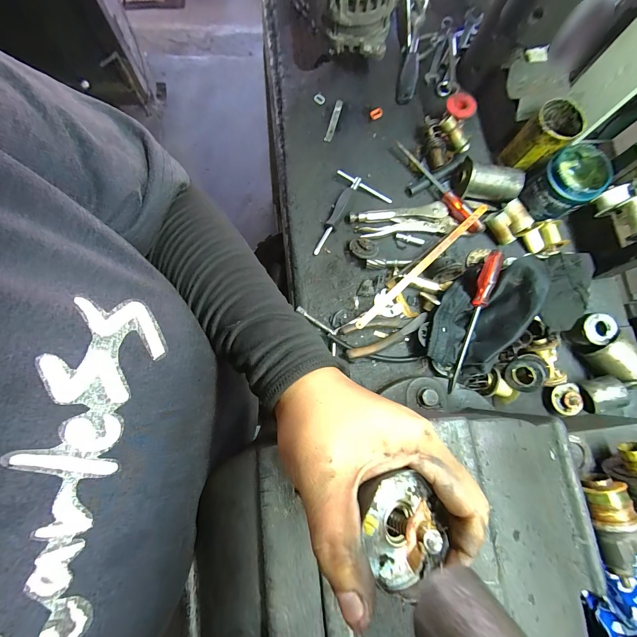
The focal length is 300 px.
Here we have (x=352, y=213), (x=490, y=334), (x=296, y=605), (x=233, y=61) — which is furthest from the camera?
(x=233, y=61)

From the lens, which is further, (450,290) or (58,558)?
(450,290)

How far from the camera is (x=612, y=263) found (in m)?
0.485

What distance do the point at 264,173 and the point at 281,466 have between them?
139.5 cm

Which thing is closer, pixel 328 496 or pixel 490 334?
pixel 328 496

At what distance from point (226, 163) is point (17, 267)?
1.602 m

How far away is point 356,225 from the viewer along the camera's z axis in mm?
535

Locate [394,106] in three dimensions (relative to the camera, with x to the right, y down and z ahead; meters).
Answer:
(0.155, -0.435, 0.612)

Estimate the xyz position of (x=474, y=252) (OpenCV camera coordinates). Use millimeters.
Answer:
(275, -117, 527)

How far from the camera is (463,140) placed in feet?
1.778

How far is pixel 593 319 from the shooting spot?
0.473m

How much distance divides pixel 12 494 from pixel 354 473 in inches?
5.52

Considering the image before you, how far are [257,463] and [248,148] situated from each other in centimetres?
161.1

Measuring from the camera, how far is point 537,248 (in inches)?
20.47

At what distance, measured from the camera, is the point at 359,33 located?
1.772 feet

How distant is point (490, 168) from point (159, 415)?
1.953 feet

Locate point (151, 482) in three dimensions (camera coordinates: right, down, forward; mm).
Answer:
(-96, 95, 172)

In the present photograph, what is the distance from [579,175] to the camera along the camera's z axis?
1.654 ft

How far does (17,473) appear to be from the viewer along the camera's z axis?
12.2 cm

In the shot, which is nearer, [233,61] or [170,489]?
[170,489]

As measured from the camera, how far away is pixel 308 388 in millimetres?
167

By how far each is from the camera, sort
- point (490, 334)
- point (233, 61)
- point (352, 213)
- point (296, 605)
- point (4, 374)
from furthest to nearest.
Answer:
point (233, 61) → point (352, 213) → point (490, 334) → point (296, 605) → point (4, 374)

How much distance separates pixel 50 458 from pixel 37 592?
5.7 centimetres
